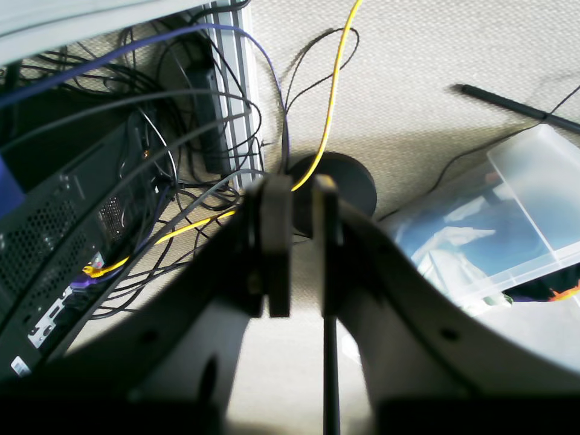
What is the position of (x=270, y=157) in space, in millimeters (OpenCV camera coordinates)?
(-40, -128, 706)

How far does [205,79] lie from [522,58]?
1.818 ft

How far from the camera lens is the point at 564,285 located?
65.7 centimetres

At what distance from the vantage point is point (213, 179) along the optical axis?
73.9 centimetres

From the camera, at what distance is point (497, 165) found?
0.626 m

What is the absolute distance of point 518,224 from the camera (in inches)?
20.71

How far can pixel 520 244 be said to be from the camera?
0.499m

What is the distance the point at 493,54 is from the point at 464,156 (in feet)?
0.635

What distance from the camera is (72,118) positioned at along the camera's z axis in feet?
1.695

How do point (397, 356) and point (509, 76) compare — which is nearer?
point (397, 356)

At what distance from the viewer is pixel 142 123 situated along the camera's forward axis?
0.616 m

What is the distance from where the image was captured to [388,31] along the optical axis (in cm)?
54.7

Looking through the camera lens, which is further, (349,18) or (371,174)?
(371,174)

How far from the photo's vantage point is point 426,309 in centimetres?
6.3

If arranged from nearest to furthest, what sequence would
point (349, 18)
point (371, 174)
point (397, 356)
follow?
point (397, 356) → point (349, 18) → point (371, 174)

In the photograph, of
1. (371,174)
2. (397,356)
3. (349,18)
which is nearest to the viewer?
(397,356)

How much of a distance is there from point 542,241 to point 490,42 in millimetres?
338

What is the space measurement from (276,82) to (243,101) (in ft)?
0.227

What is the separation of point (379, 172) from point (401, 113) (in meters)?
0.132

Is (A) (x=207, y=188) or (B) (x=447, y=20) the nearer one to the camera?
(B) (x=447, y=20)

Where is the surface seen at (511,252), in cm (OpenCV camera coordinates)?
(34.6, 5.4, 50.5)

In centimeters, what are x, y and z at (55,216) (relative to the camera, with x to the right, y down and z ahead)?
(-30.4, -0.1, 43.8)

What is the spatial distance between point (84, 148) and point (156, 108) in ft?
0.651
